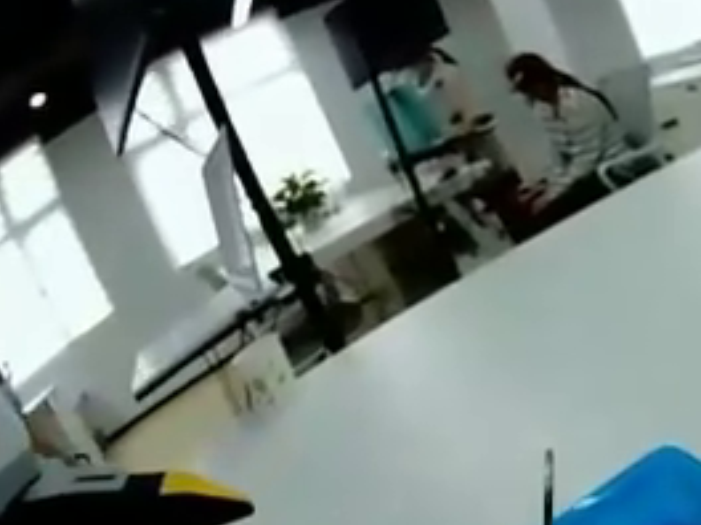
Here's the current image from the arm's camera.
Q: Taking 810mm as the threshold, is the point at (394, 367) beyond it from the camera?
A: No
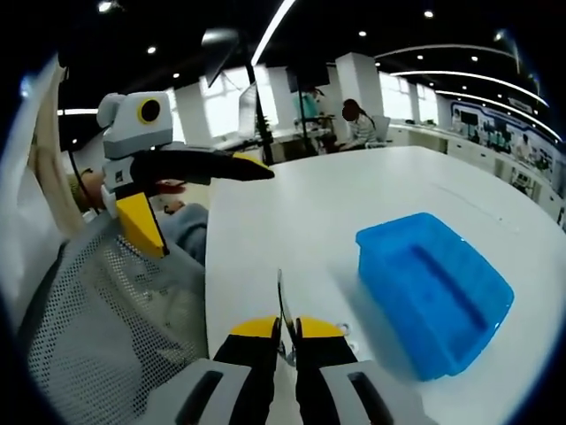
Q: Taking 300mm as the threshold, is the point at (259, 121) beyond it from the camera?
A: Yes
